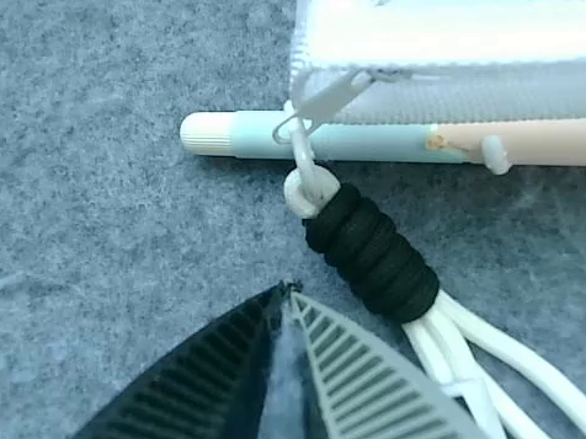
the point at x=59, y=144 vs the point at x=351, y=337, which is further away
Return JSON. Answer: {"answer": "point at x=59, y=144"}
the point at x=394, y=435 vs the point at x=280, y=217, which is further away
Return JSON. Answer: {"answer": "point at x=280, y=217"}
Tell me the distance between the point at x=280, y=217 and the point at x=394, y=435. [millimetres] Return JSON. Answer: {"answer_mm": 59}
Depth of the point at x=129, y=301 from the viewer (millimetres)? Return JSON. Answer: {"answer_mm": 135}
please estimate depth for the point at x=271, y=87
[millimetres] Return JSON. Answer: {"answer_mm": 134}
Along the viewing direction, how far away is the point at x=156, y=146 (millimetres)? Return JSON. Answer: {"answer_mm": 139}
